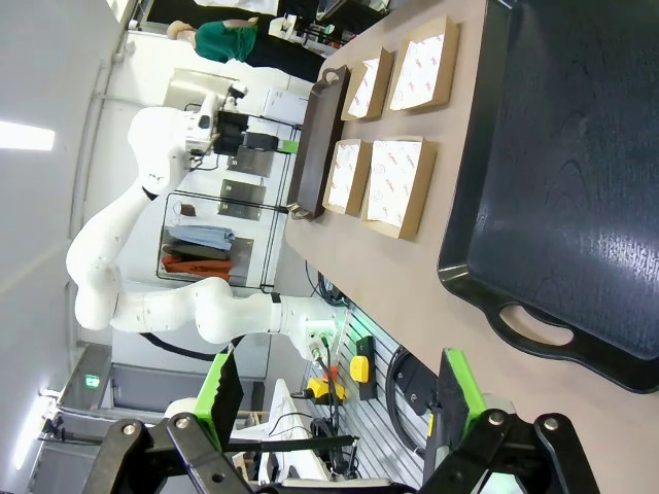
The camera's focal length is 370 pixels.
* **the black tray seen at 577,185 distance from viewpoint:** 27 centimeters
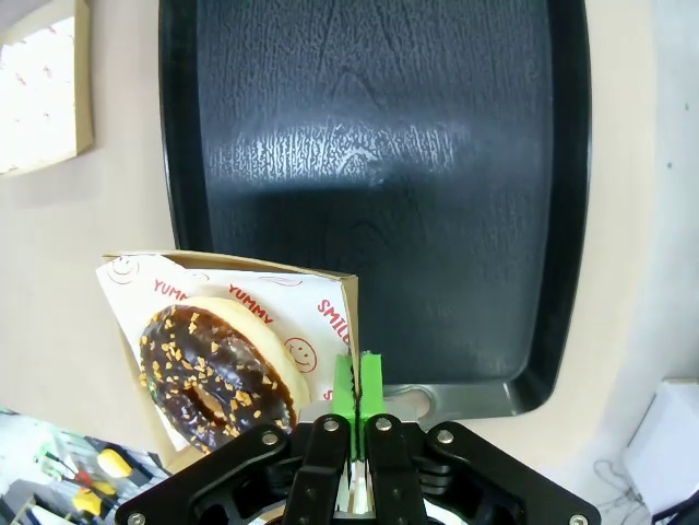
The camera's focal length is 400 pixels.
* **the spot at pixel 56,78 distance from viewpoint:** 24 centimeters
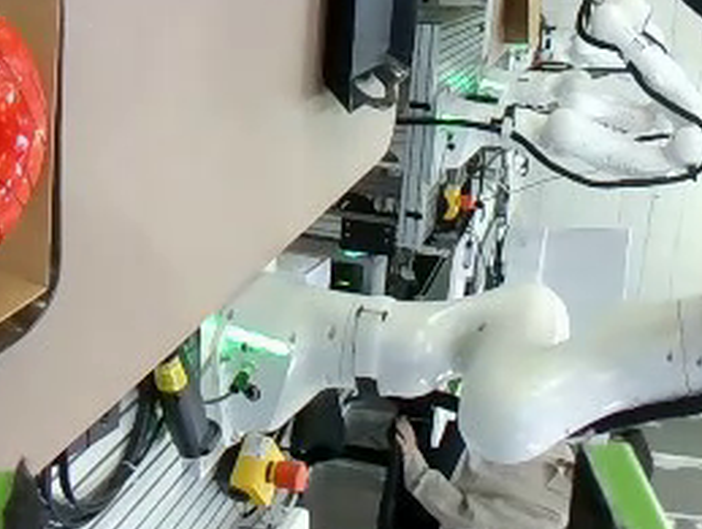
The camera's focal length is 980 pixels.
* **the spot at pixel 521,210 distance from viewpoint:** 347 centimeters
